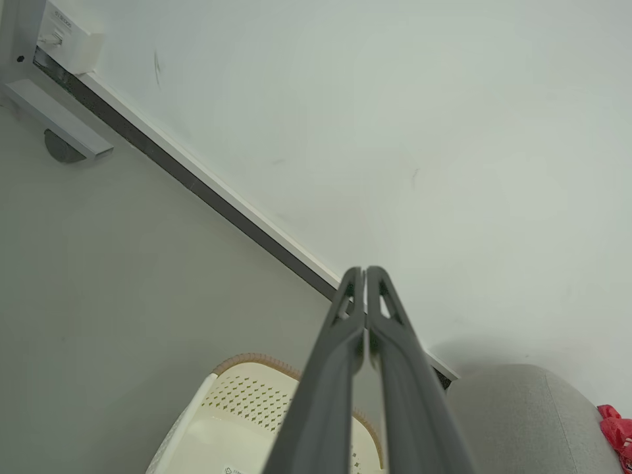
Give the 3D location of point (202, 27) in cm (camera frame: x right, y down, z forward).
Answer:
(-19.0, -35.4, 57.4)

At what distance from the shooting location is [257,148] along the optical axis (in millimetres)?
661

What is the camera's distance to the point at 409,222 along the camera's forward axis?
65.2cm

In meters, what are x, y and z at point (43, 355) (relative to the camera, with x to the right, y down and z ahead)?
(-0.341, 0.149, 0.426)

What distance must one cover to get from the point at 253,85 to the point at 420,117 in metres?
0.30

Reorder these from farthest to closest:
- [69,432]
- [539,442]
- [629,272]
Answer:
[629,272] > [539,442] > [69,432]

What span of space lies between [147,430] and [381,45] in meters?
0.66

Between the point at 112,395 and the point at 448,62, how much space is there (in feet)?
2.25

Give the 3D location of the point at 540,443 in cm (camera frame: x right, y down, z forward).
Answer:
(37.8, 35.2, 47.6)

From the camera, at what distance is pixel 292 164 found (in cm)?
65.8

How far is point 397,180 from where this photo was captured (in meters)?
0.61

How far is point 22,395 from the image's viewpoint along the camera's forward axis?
39.1 cm

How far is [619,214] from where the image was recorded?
0.52 meters

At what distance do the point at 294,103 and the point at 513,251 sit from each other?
1.711ft

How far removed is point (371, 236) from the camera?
0.69 m

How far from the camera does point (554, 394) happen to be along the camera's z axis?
1.768 feet

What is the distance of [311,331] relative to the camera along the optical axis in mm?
722

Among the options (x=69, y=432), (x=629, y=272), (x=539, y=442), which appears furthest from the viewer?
(x=629, y=272)

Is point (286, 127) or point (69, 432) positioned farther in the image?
point (286, 127)

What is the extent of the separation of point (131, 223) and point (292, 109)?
1.165ft

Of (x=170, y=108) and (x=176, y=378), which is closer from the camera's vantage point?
(x=176, y=378)

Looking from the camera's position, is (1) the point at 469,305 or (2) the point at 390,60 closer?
(2) the point at 390,60

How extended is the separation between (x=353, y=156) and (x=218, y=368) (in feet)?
1.40
